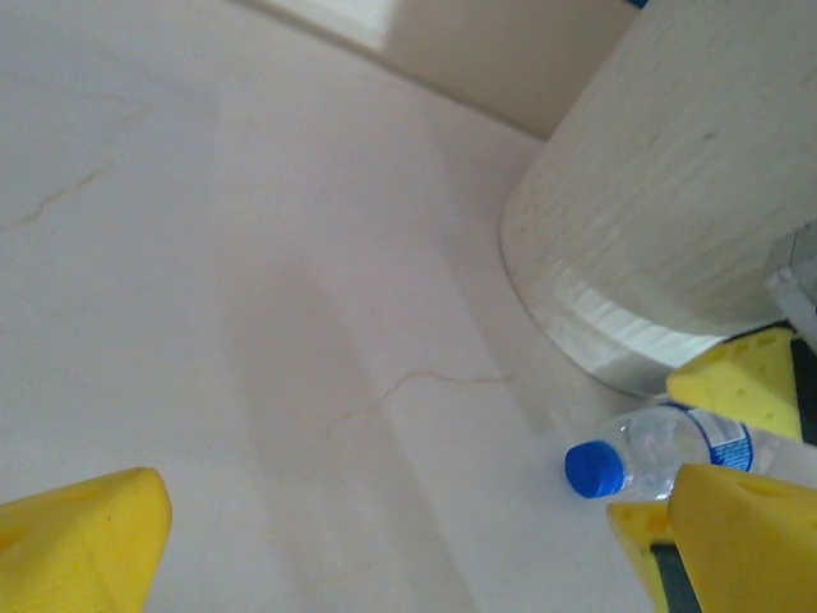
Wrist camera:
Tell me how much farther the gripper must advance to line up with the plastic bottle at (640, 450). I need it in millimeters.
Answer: 159 mm.
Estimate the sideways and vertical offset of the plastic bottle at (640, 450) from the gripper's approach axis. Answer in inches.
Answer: 5.2 in to the right, 5.2 in down.
